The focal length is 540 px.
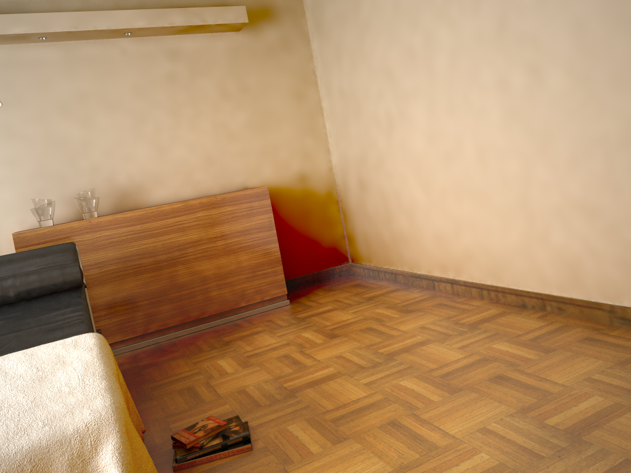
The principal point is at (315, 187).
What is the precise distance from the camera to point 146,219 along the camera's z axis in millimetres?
3626

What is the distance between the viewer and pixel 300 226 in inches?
180

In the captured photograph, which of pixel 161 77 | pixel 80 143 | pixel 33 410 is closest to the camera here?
pixel 33 410

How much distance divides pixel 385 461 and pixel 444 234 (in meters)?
1.98

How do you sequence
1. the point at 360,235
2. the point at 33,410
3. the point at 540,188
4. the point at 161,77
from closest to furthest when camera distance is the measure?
the point at 33,410
the point at 540,188
the point at 161,77
the point at 360,235

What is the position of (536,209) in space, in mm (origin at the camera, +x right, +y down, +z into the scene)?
(1138, 114, 2805)

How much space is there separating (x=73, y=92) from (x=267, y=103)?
147 cm

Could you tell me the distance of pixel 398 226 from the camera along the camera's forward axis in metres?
3.99

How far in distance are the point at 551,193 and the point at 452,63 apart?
0.96 metres

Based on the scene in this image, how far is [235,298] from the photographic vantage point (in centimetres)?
386

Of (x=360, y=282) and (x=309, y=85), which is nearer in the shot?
(x=360, y=282)

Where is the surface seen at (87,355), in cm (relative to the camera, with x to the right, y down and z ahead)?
(-75, 56, 180)

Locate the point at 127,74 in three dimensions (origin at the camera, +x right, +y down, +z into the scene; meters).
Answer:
(-1.39, -0.84, 4.04)

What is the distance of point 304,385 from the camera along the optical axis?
8.05ft

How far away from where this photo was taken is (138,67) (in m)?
4.08

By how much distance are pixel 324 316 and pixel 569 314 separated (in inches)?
57.9

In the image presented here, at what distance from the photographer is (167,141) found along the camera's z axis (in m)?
4.14

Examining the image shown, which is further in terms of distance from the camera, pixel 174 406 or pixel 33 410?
pixel 174 406

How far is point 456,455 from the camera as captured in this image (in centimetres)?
169

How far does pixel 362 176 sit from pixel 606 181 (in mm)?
2116

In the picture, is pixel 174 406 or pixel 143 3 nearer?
pixel 174 406

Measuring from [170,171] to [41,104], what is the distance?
99 cm

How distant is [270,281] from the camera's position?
3975 mm
